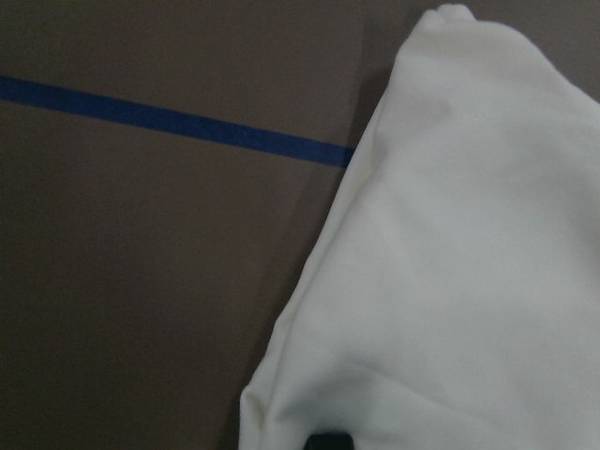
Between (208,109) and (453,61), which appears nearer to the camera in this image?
(208,109)

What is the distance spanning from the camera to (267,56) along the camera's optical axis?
194 millimetres

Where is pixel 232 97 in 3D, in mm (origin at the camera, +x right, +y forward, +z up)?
(-29, 187, 55)

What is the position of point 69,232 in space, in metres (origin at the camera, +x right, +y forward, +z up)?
(-0.085, 0.161, -0.002)

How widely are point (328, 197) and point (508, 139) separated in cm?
8.8

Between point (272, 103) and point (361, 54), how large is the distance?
51mm

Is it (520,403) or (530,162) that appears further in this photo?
(530,162)

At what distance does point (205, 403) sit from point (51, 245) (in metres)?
0.081

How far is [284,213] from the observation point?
0.180 metres

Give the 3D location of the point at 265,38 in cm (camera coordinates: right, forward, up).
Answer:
(-1.6, 19.6, 8.5)

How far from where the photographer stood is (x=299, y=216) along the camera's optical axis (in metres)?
0.180

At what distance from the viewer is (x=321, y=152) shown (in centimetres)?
18.8

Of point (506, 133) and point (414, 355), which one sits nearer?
point (414, 355)

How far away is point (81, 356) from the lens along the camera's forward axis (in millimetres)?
153

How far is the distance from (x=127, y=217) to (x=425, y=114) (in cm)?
13.3

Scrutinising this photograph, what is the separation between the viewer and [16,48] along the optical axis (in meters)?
0.172

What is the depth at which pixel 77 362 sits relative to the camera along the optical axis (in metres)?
0.152

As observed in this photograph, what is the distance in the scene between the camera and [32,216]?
16.0 cm

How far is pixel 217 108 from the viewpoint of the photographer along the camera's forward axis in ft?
0.604

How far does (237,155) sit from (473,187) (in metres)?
0.104

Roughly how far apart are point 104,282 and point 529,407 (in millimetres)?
174
